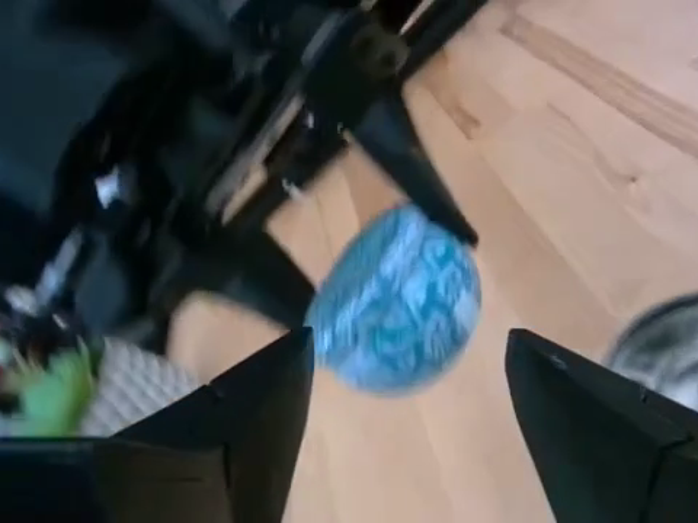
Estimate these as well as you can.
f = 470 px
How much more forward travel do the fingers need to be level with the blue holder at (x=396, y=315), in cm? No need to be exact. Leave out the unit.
3
